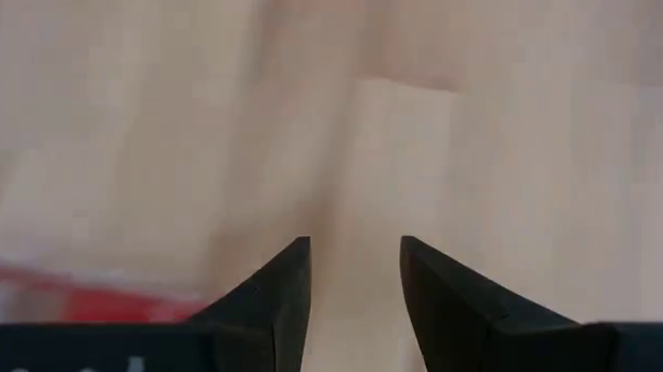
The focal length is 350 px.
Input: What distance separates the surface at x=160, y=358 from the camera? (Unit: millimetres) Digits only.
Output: 34
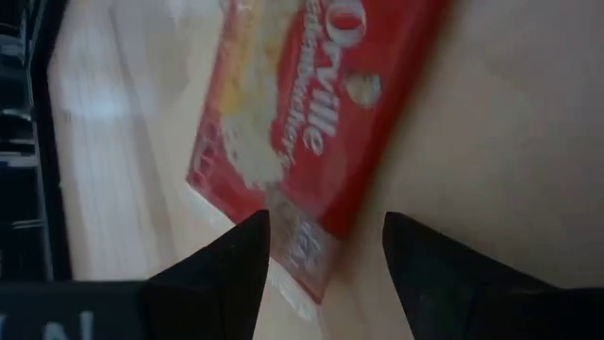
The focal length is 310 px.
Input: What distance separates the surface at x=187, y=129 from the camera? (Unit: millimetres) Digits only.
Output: 205
